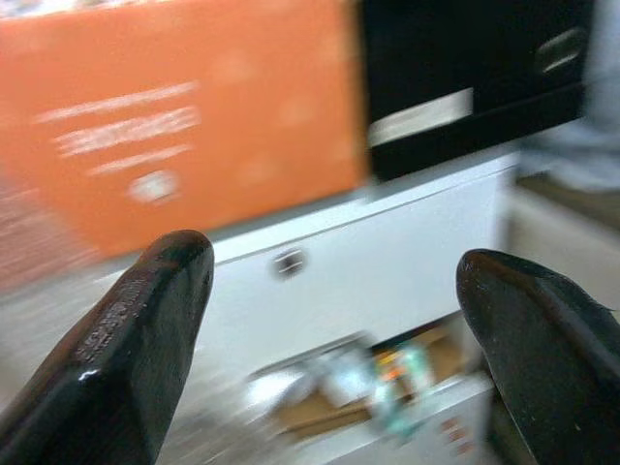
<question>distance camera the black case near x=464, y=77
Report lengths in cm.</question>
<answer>~31 cm</answer>
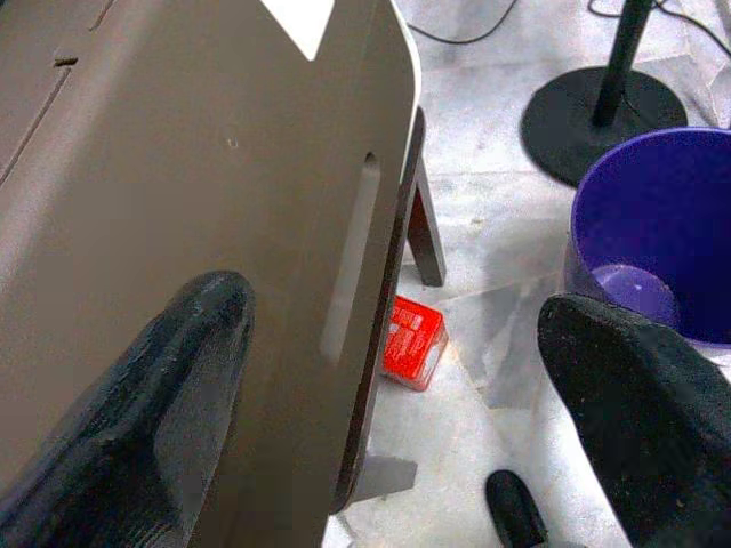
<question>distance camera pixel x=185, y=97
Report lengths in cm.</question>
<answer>~17 cm</answer>
